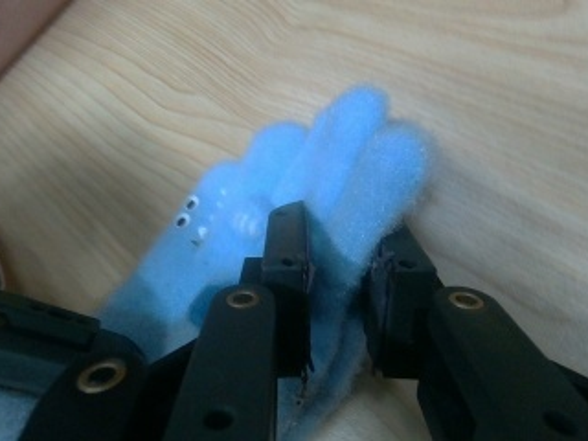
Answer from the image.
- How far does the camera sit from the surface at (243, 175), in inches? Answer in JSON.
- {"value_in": 4.6}
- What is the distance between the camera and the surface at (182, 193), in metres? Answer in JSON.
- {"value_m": 0.155}
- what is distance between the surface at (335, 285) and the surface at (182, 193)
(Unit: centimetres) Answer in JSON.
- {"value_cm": 9.1}
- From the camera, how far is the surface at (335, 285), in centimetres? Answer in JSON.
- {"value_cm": 8.5}
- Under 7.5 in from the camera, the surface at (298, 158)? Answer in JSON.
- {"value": true}
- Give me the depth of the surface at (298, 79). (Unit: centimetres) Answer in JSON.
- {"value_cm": 15.8}
